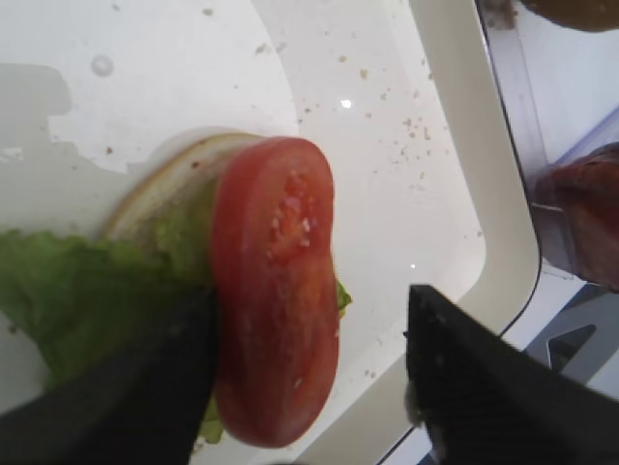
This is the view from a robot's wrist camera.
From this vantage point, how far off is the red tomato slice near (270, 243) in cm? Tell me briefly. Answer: The camera is 12.3 cm from the red tomato slice near (270, 243).
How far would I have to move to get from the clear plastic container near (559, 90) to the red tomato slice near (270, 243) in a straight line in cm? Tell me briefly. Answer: Close to 20.4 cm.
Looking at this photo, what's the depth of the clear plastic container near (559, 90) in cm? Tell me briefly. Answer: 25.1 cm, roughly.
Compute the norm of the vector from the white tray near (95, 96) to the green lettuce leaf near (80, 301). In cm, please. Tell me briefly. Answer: Roughly 5.9 cm in a straight line.
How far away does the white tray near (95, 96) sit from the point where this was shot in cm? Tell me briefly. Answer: Depth: 13.9 cm.
